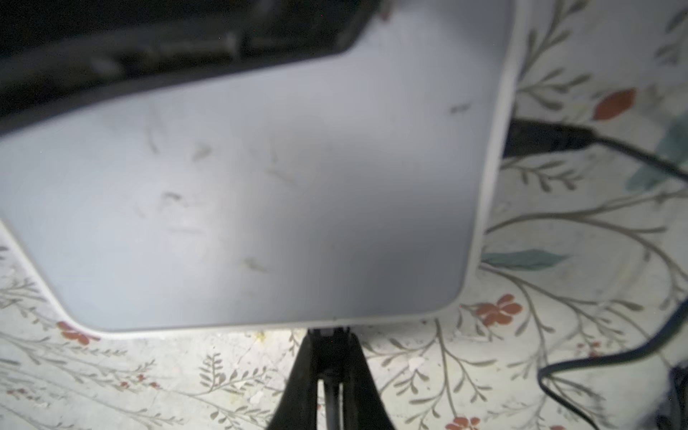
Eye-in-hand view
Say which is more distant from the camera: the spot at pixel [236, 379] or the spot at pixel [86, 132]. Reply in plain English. the spot at pixel [236, 379]
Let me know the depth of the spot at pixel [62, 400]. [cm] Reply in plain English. Maybe 11.4 centimeters.
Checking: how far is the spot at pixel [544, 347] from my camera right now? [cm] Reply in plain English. Estimated at 9.9 centimeters.
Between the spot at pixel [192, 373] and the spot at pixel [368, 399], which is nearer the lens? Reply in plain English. The spot at pixel [368, 399] is closer to the camera.
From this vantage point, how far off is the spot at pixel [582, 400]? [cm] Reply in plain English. Looks like 11.4 centimeters.
